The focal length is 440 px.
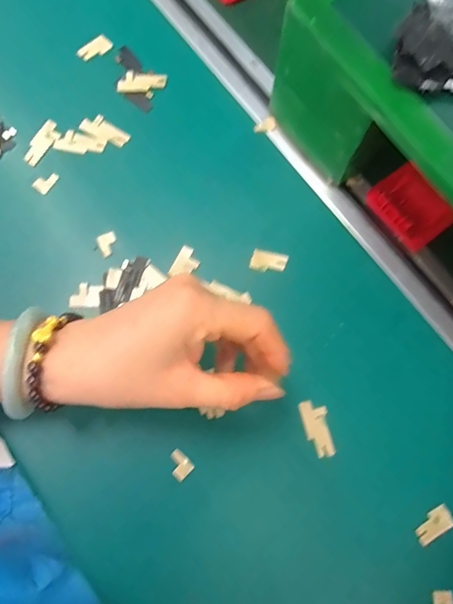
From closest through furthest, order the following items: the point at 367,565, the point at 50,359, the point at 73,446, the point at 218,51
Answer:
the point at 50,359 < the point at 367,565 < the point at 73,446 < the point at 218,51

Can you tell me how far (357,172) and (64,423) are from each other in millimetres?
310

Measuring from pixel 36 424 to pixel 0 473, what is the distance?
10.3 centimetres

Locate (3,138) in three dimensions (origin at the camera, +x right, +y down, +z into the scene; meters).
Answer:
(-0.179, -0.131, 0.364)

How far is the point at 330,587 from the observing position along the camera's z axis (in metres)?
0.325

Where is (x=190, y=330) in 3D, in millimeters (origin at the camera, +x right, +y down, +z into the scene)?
(-17, 14, 215)

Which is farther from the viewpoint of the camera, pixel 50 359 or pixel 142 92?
pixel 142 92

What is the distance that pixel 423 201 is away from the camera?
1.174 ft

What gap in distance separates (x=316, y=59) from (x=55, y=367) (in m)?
0.245

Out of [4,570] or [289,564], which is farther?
[289,564]

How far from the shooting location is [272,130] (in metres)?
0.378

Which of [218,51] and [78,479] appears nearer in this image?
[78,479]

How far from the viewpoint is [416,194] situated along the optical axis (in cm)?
36.0

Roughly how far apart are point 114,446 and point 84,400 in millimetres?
153

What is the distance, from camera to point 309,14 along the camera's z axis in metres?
0.277

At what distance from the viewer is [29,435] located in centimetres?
34.2

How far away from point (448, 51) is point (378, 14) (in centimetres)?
5.6

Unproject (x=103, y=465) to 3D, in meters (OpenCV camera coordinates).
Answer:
(-0.101, 0.136, 0.364)

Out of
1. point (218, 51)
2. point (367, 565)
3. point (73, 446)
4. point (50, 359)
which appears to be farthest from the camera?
point (218, 51)

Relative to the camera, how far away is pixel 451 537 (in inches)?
12.14

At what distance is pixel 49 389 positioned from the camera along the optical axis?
0.228m

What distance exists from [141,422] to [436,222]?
0.952 ft

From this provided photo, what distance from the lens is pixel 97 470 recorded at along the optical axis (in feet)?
1.191
